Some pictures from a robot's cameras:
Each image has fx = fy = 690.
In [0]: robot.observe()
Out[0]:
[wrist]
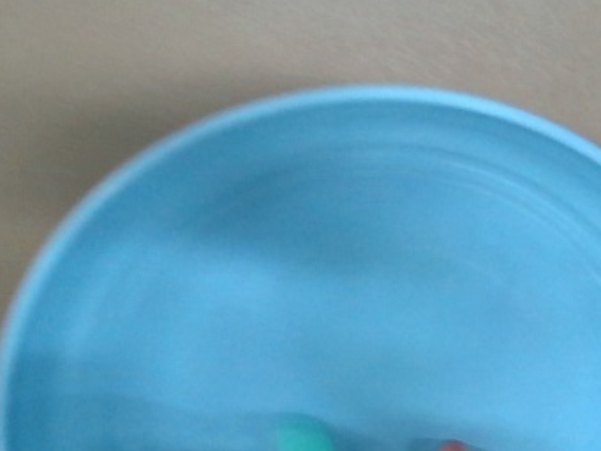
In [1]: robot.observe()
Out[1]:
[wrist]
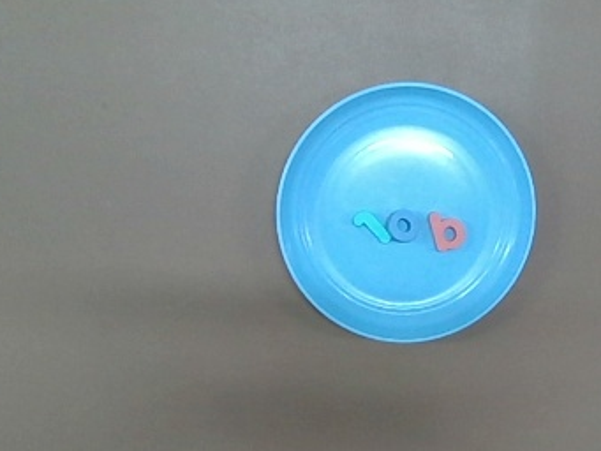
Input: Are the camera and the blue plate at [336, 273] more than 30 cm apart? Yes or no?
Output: yes
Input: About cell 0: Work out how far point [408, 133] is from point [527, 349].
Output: A straight line from point [408, 133] to point [527, 349] would be 7.0 cm long.
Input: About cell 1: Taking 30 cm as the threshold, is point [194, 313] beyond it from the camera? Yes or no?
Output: yes
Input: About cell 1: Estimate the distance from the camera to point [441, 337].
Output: Measured from the camera, point [441, 337] is 52.6 cm away.
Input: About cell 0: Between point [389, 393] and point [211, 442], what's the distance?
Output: distance from point [389, 393] to point [211, 442] is roughly 5.4 cm
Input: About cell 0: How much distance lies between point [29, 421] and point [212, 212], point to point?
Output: The vector from point [29, 421] to point [212, 212] has a length of 7.3 cm.
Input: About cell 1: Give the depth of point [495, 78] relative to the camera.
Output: From where the picture was taken, point [495, 78] is about 52.8 cm away.
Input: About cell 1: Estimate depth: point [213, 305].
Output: The distance from the camera to point [213, 305] comes out to 55.9 cm.
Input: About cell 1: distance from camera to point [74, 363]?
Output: Measured from the camera, point [74, 363] is 57.1 cm away.
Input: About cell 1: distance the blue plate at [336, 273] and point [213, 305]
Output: The real-world distance between the blue plate at [336, 273] and point [213, 305] is approximately 10.2 cm.
